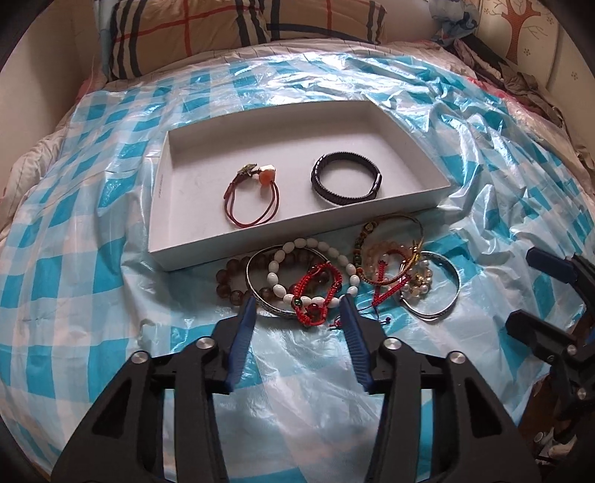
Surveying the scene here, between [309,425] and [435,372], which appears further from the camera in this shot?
[309,425]

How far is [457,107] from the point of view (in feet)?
1.250

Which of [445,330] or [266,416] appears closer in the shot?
[266,416]

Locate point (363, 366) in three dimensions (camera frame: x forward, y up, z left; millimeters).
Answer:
(76, -47, -26)

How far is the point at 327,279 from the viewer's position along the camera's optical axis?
0.177 meters

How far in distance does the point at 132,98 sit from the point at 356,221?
681 mm

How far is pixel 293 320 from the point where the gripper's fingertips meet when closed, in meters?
0.033

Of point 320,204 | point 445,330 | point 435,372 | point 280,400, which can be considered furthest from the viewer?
point 320,204

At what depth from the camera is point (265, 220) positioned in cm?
20.7

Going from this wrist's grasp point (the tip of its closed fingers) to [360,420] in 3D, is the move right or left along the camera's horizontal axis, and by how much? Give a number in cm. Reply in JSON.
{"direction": "right", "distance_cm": 3.6}

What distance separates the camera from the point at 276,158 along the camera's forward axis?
0.825ft

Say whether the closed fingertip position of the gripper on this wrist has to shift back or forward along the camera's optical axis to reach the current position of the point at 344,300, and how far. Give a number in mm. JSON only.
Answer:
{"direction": "back", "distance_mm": 19}

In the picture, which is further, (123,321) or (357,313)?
(123,321)

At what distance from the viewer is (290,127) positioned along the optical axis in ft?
0.926

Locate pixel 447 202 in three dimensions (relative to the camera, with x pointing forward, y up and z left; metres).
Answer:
(0.223, 0.046, -0.177)

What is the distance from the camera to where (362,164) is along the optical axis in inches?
9.79

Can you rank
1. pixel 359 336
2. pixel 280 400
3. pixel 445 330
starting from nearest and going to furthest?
1. pixel 359 336
2. pixel 280 400
3. pixel 445 330

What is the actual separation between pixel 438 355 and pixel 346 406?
0.073 meters

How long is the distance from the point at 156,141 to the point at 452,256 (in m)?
0.417

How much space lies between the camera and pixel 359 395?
109mm

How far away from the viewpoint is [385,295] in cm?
15.9

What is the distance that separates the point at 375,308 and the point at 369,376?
98 millimetres

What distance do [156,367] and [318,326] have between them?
0.367ft

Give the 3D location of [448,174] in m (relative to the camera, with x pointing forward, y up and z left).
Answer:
(0.238, 0.087, -0.196)

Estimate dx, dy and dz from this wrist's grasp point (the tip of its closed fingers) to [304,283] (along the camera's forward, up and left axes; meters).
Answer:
(0.034, 0.005, -0.007)

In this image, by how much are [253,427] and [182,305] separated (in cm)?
10.6

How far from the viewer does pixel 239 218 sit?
0.683ft
